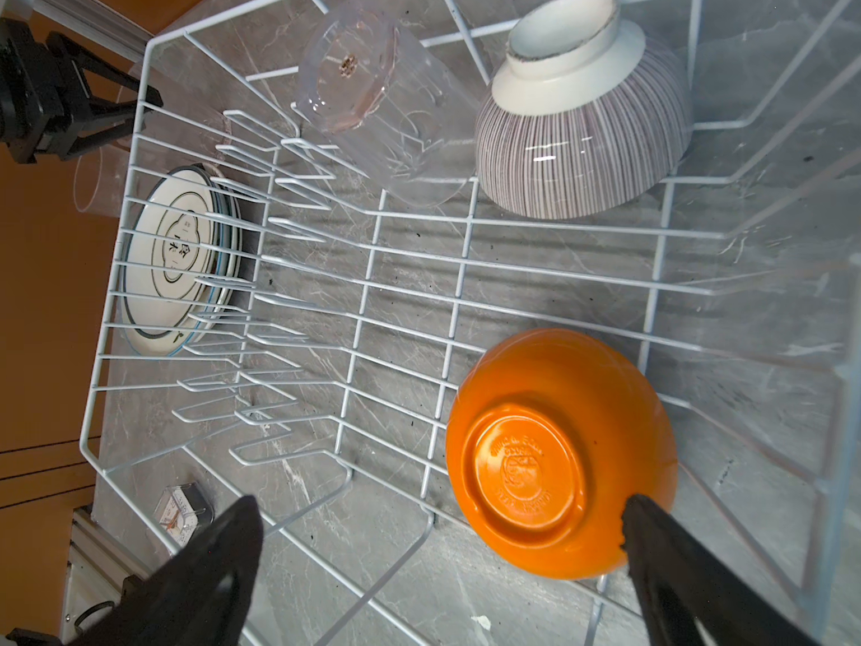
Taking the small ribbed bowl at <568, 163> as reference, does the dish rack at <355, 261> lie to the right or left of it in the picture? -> Left
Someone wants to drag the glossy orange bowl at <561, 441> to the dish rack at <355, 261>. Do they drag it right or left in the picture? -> Left
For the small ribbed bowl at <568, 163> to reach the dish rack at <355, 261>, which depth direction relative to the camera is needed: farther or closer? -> Farther
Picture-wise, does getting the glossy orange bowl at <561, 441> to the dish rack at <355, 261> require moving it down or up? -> Up
